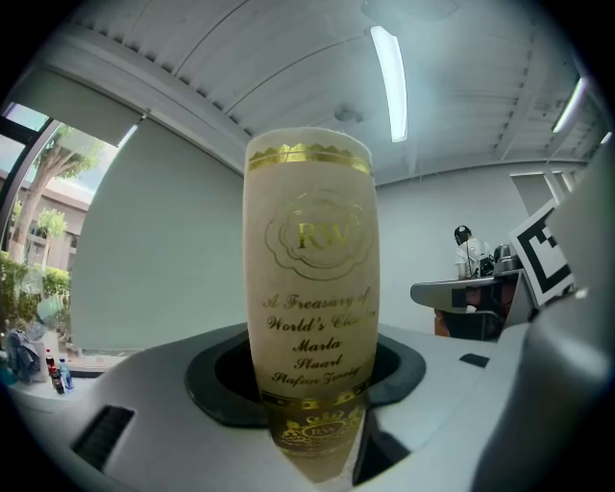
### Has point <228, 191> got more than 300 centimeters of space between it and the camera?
no

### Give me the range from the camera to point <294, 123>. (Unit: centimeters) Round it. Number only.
140

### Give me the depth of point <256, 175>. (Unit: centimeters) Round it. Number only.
6

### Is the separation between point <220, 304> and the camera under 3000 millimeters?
yes

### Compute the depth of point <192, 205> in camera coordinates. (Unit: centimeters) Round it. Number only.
113

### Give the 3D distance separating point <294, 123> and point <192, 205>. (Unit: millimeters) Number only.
1435

